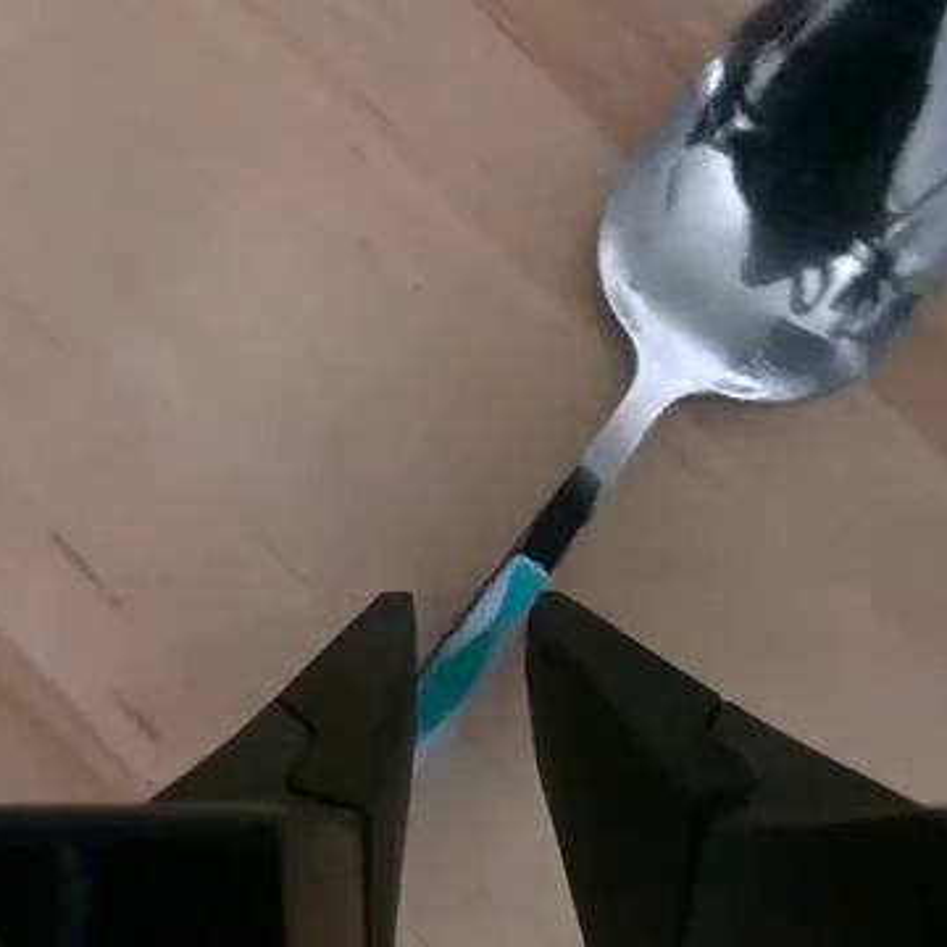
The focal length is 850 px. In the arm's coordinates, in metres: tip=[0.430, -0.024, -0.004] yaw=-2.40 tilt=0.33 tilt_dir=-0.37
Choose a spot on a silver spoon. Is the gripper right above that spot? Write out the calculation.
Silver spoon: pixel (827, 185)
Going straight down, the gripper lands at: (483, 624)
Gap right in the image ≈ 0.037 m
Gap up in the image ≈ 0.052 m
Image right, in the arm's axes = (cos(yaw), sin(yaw)) = (cos(-2.40), sin(-2.40)) = (-0.737, -0.675)
Image up, in the arm's axes = (-sin(yaw), cos(yaw)) = (0.675, -0.737)
Move = gap right × image right + gap up × image up = 0.037 × (-0.737, -0.675) + 0.052 × (0.675, -0.737) = (0.008, -0.063) m
New position = tip + move = (0.430, -0.024) + (0.008, -0.063) = (0.438, -0.087) m
Distance to move = √(0.008² + (-0.063)²) = 0.064 m
Lined up (within 0.02 m)? 0.064 ≥ 0.02, so no
